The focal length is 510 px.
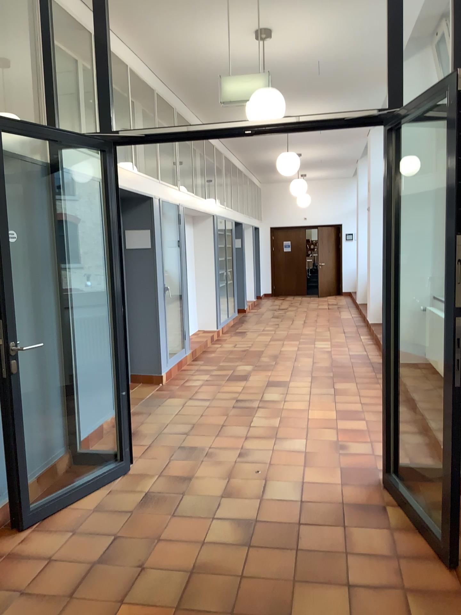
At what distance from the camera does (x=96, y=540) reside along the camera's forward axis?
274 cm

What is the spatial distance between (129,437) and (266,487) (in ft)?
3.65

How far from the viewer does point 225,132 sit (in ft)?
11.2

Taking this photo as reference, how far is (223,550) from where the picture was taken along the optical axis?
103 inches

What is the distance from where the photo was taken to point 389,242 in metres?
3.15

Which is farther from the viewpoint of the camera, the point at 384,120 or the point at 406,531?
the point at 384,120

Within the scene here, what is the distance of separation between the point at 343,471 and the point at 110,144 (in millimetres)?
2712

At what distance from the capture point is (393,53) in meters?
3.08

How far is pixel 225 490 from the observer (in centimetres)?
325

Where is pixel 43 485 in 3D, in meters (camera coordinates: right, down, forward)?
(-1.21, 1.20, 3.31)

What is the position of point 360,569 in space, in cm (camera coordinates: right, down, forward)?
(62, 128, 244)

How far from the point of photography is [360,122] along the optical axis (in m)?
3.15

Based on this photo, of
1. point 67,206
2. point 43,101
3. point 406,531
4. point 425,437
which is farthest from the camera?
point 425,437

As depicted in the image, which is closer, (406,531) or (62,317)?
(406,531)

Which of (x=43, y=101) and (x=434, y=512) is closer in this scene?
(x=434, y=512)

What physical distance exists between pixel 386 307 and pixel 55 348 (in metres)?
2.27

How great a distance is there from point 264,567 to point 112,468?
140 cm

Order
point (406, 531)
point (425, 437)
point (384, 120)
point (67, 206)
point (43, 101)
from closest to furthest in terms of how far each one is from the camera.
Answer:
point (406, 531)
point (384, 120)
point (43, 101)
point (67, 206)
point (425, 437)

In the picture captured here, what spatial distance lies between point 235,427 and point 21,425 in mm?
1958

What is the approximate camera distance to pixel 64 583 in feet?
7.87

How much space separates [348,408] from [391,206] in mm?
2298

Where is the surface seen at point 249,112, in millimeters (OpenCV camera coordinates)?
(131, -1215, 3309)

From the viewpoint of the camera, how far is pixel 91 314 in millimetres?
4164
